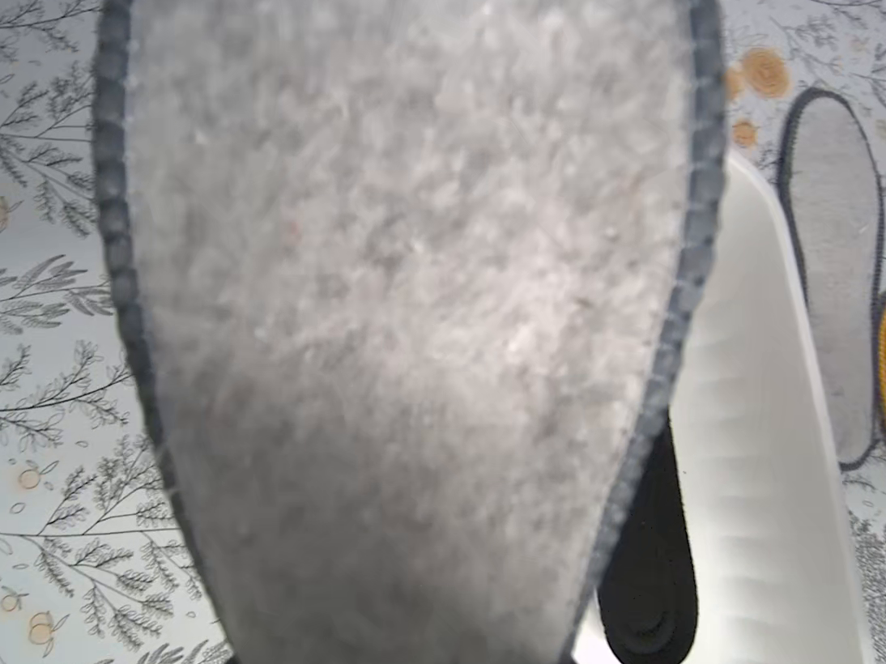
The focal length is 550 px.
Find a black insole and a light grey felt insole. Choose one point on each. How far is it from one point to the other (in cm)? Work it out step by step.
Black insole: at (649, 578), depth ~ 30.6 cm
Light grey felt insole: at (832, 180), depth ~ 39.3 cm
Gap across the image ~ 29.4 cm
Depth gap = 39.3 - 30.6 = 8.7 cm
Total distance = sqrt(gap across the image**2 + depth gap**2) = sqrt(29.4**2 + 8.7**2) = 30.7 cm
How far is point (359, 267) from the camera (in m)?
0.061
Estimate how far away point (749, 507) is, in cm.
32.2
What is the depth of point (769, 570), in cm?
31.0
